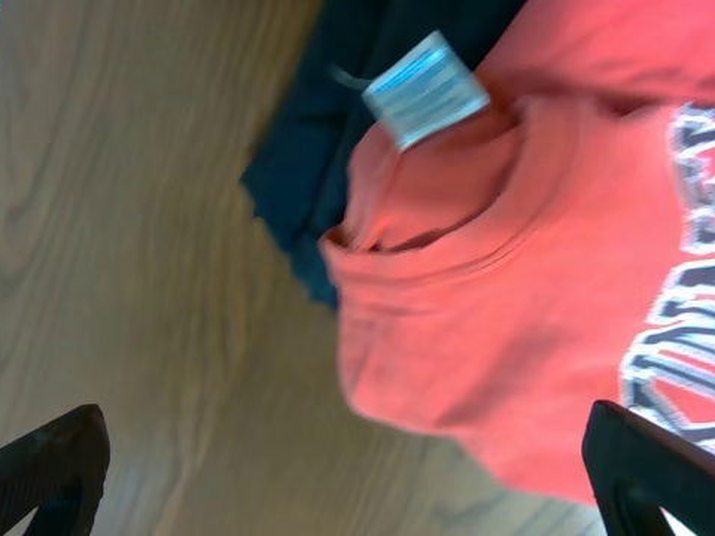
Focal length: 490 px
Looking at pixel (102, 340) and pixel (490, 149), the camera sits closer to pixel (490, 149).
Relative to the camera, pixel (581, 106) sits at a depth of 0.166 m.
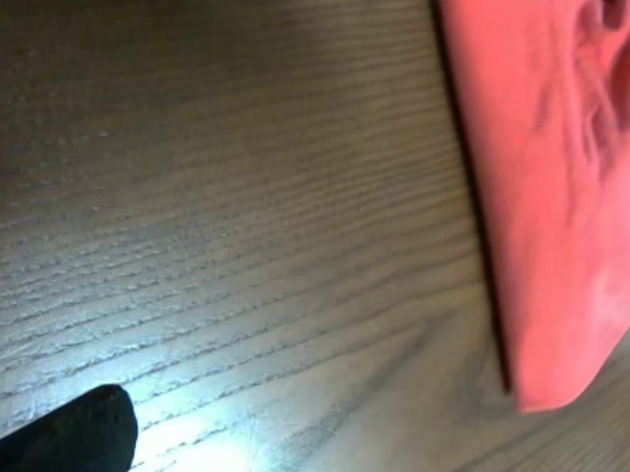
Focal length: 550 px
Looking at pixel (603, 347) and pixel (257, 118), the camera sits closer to pixel (257, 118).
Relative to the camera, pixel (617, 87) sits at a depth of 0.227 m.
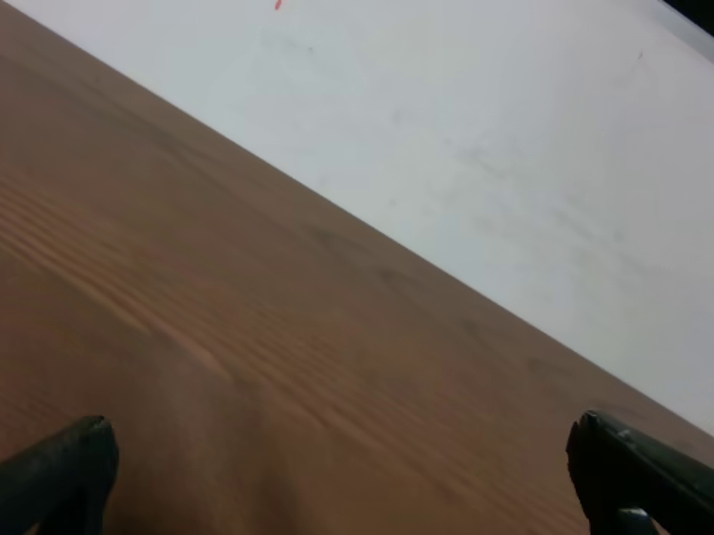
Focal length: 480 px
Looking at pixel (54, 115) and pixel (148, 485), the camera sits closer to pixel (148, 485).
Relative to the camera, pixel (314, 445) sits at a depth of 0.309 m.
